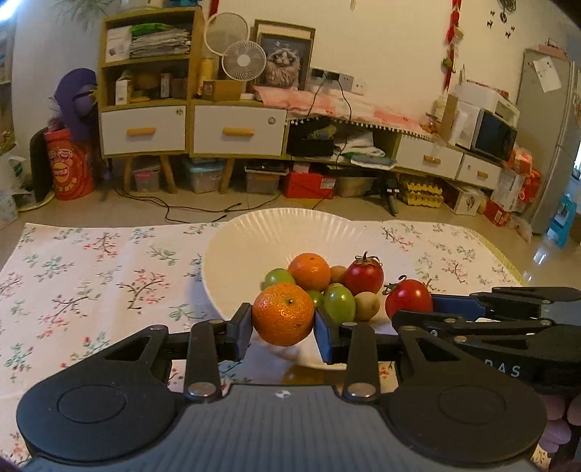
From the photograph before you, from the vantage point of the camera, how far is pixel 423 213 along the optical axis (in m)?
1.30

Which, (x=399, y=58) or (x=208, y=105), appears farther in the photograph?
(x=399, y=58)

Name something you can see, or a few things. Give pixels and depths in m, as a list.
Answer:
- floral tablecloth (91, 276): 0.237 m
- orange tangerine (283, 314): 0.135 m
- white paper plate (254, 232): 0.285 m
- small tan fruit (367, 307): 0.217 m
- red tomato (364, 275): 0.233 m

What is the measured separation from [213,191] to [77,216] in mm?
609

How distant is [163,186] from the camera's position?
1.09 metres

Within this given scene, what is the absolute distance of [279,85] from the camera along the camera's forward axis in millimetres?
1099

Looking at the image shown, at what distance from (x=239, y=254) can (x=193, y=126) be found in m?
0.86

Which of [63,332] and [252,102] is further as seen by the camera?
[252,102]

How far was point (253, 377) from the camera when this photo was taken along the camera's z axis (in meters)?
0.19

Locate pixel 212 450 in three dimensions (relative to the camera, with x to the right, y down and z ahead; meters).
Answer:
(-0.013, 0.039, 0.040)

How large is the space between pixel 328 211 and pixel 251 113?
51.3cm

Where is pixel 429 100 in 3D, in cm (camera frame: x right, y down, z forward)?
(86.0, -86.7, 124.2)

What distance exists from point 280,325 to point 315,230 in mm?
194

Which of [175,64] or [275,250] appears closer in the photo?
[275,250]

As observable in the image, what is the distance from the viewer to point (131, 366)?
0.208 feet

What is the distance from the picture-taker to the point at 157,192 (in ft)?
3.54

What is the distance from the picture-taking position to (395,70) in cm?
112.7

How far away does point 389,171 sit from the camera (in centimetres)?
121.2
